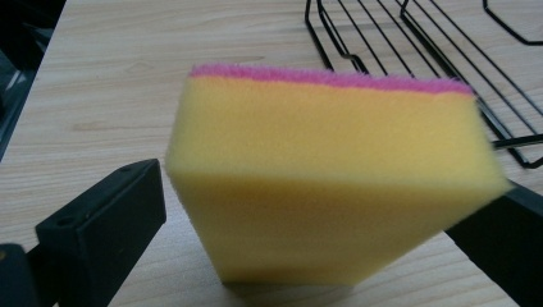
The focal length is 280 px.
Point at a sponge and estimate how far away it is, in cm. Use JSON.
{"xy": [332, 178], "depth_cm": 5.0}
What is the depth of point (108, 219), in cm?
6.4
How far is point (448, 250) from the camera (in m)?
0.156
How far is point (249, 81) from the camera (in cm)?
5.5
